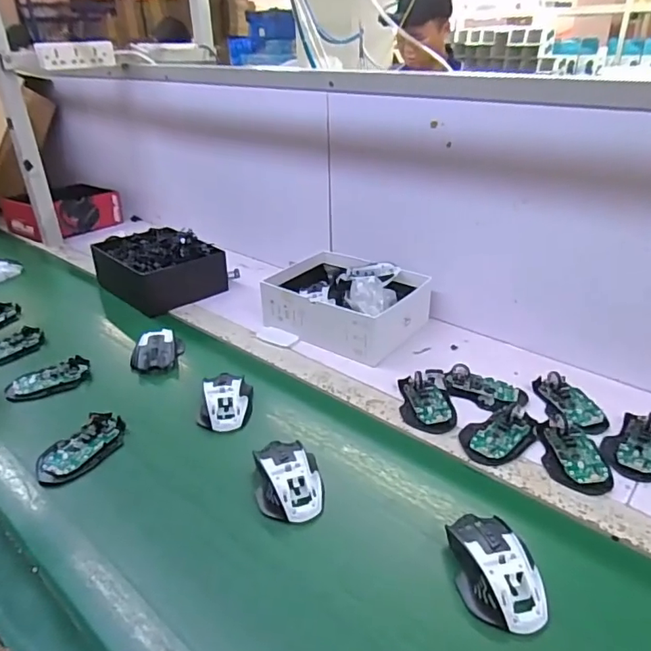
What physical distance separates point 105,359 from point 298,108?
29.72 inches

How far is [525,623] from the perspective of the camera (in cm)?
44.6

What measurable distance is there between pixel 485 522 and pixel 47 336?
0.761 meters

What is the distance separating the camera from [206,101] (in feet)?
4.099

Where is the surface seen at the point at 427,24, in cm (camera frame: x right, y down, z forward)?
(33.7, -99.2, 171.0)

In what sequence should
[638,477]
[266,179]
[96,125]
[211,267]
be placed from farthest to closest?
1. [96,125]
2. [266,179]
3. [211,267]
4. [638,477]

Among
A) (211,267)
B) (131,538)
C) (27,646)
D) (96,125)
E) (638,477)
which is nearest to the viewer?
(27,646)

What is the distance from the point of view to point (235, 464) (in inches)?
24.64

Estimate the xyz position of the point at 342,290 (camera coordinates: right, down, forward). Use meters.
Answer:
(0.031, -0.062, 0.911)

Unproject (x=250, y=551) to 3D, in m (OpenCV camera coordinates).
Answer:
(-0.077, 0.230, 0.527)

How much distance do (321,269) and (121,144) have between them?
2.837 feet

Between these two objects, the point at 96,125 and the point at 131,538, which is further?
the point at 96,125

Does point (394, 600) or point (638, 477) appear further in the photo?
point (638, 477)

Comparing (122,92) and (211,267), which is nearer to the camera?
(211,267)

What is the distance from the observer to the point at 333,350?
850 millimetres

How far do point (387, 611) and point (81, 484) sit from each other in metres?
0.377

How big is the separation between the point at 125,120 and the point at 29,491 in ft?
3.847

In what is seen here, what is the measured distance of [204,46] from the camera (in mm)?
1415

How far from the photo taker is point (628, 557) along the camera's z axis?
1.687ft

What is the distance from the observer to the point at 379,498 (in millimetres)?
578

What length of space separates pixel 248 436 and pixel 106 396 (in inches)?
9.60

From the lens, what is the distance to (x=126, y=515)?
561 mm

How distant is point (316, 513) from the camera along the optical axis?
1.845 feet
